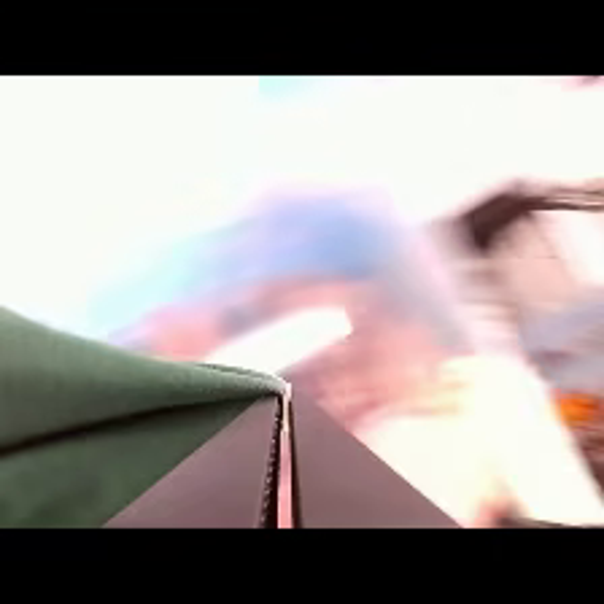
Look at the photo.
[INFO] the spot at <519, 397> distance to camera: 42.7 in
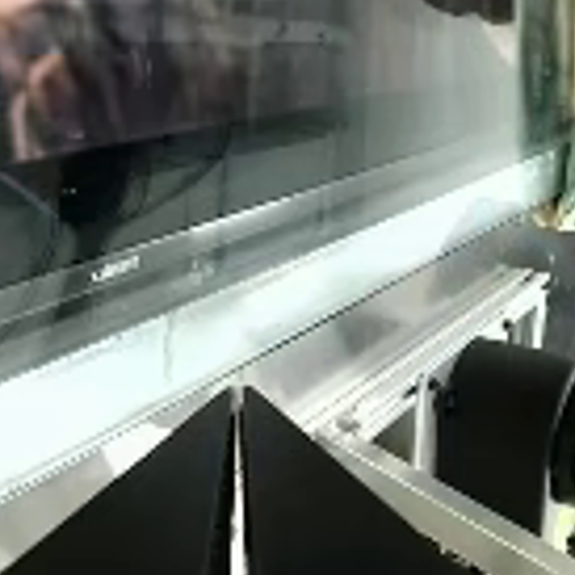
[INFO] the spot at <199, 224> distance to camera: 16.0 in
